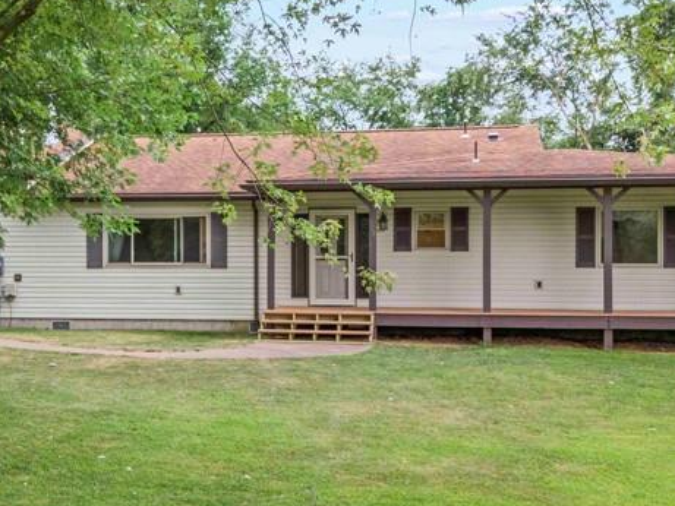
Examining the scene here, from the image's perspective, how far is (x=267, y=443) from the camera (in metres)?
6.80

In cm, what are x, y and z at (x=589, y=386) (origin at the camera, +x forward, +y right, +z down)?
(1047, 292, 159)

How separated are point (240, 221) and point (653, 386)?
25.0 feet

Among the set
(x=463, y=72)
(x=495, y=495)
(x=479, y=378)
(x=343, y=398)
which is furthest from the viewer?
(x=463, y=72)

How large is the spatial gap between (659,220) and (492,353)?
4499 millimetres

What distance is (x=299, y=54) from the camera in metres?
7.08

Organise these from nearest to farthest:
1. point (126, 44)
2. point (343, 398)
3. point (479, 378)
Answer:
point (126, 44) → point (343, 398) → point (479, 378)

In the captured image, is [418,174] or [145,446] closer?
[145,446]

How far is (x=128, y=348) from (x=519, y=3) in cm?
823

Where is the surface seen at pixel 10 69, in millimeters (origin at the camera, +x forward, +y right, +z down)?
(7647, -3088, -1742)

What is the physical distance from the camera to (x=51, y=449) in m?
6.25

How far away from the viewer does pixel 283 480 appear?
5731 millimetres

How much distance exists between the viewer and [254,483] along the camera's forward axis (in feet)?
18.4

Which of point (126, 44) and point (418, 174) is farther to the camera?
point (418, 174)

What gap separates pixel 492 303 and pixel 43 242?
27.2 feet

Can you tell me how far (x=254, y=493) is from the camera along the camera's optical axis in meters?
5.37

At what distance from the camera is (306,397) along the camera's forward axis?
910cm

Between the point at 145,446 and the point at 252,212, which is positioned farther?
the point at 252,212

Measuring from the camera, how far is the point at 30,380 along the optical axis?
9.38m

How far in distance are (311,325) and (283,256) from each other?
6.02ft

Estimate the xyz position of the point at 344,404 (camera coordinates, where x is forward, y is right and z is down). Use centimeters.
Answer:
(876, 5, 156)

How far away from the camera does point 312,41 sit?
23.5 ft

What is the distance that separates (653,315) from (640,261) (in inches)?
68.8
